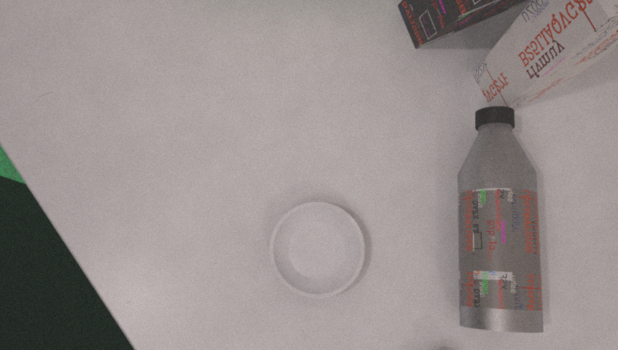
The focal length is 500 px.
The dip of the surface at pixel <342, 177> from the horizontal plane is 0°.
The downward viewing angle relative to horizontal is 78°.
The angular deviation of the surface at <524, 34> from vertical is 0°.
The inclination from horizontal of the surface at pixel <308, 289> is 52°.
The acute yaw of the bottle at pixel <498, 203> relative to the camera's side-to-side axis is 87°.
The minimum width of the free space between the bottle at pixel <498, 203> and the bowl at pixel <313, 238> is 3 inches.
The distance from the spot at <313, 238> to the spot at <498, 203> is 6 inches.
